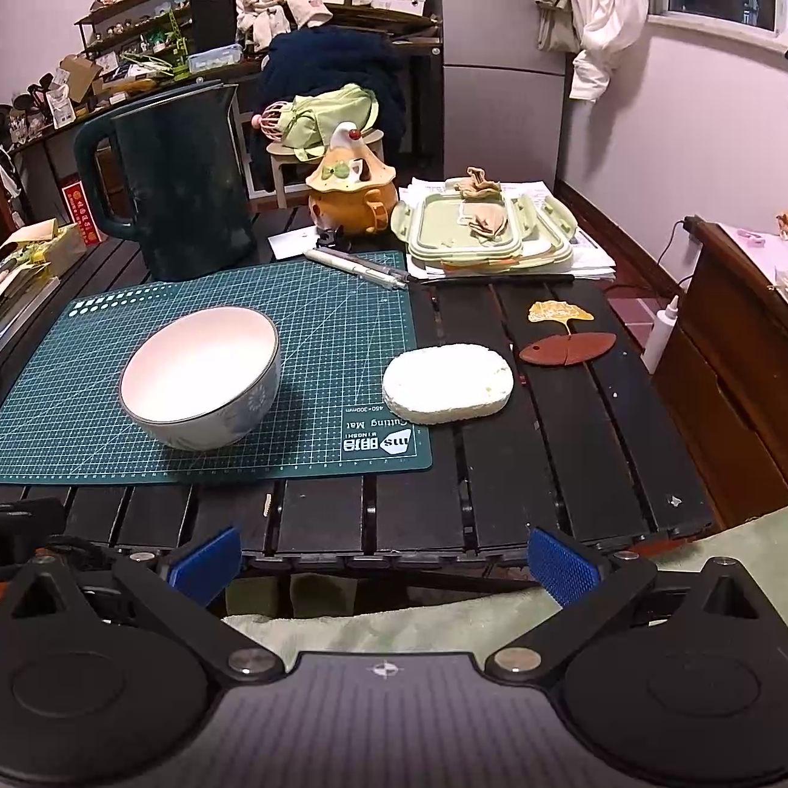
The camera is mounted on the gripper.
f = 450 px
whats closer to the camera the large dark green pitcher at (171, 140) or the pale sponge at (444, 384) Answer: That's the pale sponge.
What's the overall length of the pale sponge at (444, 384) in meters? Answer: Approximately 0.096 meters.
